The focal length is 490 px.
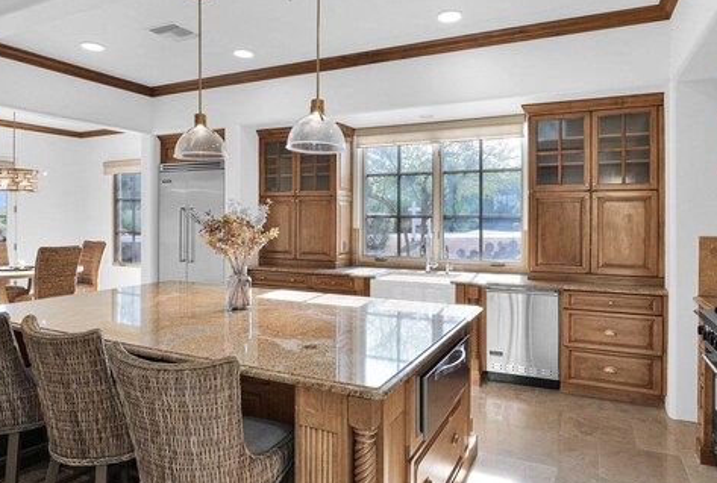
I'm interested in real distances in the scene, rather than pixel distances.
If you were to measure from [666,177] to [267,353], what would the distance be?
336cm

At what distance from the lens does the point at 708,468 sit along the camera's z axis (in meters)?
2.84

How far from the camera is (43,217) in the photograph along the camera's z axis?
7.69 meters

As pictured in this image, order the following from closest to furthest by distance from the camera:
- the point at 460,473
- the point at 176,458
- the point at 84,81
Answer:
the point at 176,458 → the point at 460,473 → the point at 84,81

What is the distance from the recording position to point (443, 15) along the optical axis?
138 inches

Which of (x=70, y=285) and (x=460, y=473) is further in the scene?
(x=70, y=285)

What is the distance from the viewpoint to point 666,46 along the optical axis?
3372 mm

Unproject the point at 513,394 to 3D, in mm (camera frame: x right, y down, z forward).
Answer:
(1257, 1235, 4011)

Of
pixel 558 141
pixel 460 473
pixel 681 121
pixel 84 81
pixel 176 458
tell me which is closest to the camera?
pixel 176 458

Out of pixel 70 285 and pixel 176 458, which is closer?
pixel 176 458

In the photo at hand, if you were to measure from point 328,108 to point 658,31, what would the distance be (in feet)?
9.07

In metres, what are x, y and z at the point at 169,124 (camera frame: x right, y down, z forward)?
(-2.21, -1.37, 5.62)

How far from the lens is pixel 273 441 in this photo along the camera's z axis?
6.20 ft

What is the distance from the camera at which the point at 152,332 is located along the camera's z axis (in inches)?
90.3

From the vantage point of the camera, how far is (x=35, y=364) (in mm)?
1939

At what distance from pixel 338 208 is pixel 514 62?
7.39 feet

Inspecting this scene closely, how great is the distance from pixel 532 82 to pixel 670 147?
1.11m

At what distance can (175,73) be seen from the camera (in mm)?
5034

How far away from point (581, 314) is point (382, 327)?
2.26 meters

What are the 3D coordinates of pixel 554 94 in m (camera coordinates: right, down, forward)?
(1.56, -1.18, 3.79)

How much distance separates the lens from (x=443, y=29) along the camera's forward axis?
12.4ft

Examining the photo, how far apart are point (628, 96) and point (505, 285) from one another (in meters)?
1.81

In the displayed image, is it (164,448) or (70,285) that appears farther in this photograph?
(70,285)
